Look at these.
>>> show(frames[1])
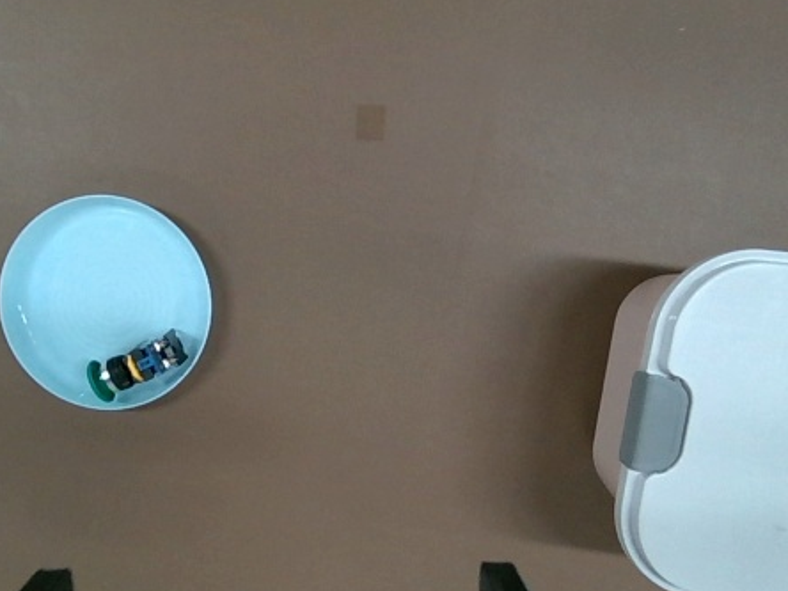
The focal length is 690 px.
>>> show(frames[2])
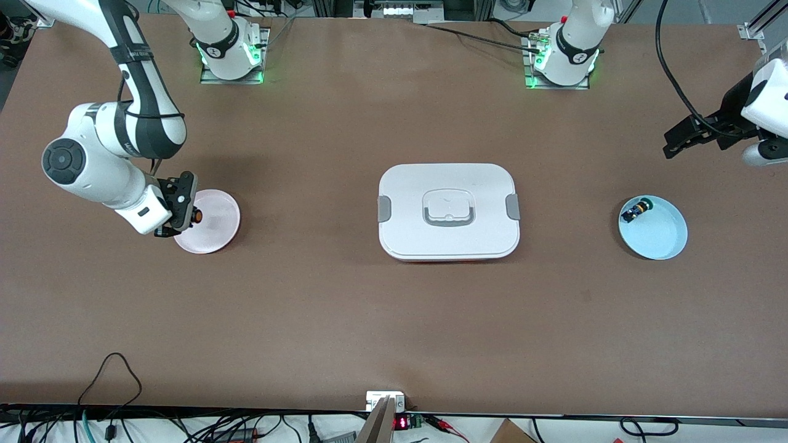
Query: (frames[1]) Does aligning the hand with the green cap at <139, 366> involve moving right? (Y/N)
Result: N
